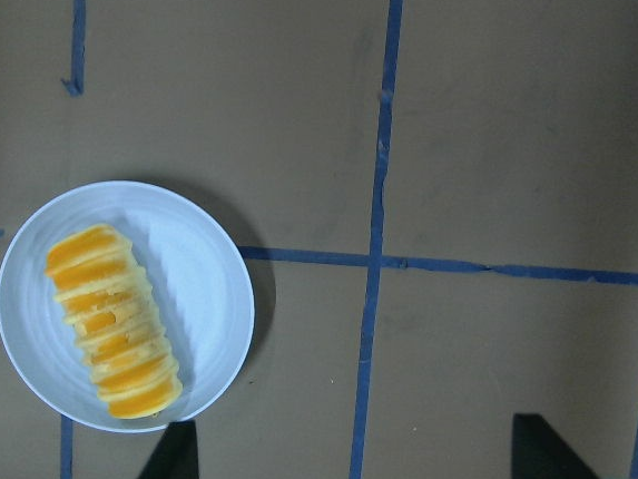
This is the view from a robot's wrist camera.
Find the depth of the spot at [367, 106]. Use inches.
I'd estimate 16.0 in.
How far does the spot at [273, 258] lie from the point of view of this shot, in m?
0.420 m from the camera.
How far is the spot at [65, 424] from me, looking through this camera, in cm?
The spot at [65, 424] sits about 43.5 cm away.
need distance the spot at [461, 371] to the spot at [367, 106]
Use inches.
Best guess: 9.0 in.
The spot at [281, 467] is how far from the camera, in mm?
Roughly 439 mm from the viewpoint.
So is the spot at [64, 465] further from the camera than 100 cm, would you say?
no
